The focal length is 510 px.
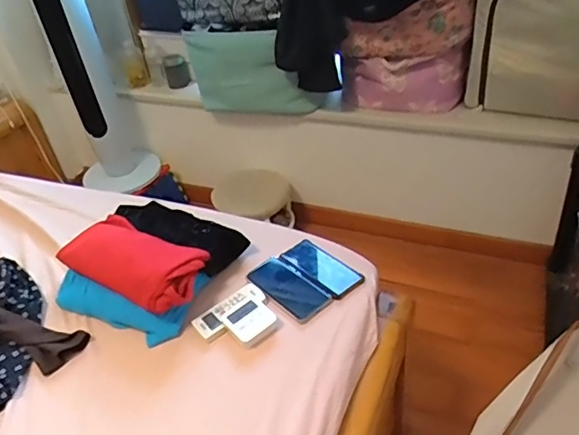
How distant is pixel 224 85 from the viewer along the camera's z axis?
1613mm

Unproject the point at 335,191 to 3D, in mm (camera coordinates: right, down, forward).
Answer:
(172, -95, 1909)

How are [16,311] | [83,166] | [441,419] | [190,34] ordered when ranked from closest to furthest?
[16,311]
[441,419]
[190,34]
[83,166]

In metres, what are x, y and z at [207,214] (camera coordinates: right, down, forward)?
(-0.178, -0.006, 1.120)

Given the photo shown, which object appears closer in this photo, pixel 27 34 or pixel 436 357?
pixel 436 357

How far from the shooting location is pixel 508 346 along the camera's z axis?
1.35 m

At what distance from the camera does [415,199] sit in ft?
6.11

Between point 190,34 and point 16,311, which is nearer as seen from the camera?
point 16,311

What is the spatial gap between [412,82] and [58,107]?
1336 mm

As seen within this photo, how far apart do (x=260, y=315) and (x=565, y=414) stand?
2.576 feet

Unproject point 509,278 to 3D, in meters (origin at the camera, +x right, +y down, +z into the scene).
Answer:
(0.688, 0.193, 1.611)

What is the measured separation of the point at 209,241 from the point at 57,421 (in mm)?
386

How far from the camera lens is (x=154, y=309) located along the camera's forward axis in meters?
0.87

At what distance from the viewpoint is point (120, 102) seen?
68.62 inches

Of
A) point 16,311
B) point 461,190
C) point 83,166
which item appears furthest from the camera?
point 83,166

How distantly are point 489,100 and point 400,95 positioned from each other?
0.25 m

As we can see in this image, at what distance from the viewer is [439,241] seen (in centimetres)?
168.8

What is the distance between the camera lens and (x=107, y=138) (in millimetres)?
1740

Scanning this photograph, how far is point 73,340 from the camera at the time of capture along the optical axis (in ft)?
2.90

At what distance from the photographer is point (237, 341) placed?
855 mm

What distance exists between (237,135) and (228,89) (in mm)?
191

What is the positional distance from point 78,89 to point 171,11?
38.9cm

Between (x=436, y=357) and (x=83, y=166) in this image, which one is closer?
(x=436, y=357)
